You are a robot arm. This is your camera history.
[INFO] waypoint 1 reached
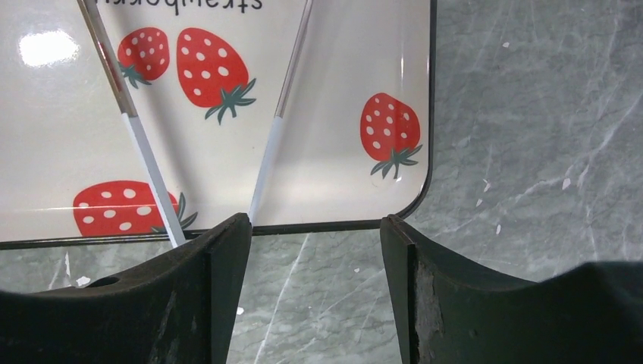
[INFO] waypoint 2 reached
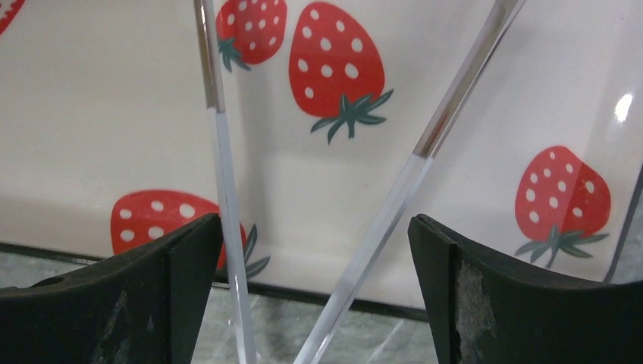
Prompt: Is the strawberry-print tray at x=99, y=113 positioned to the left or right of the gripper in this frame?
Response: Left

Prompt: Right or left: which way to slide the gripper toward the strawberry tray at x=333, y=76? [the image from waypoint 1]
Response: Right

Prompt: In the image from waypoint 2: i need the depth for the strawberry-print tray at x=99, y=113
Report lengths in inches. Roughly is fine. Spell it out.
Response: Six inches

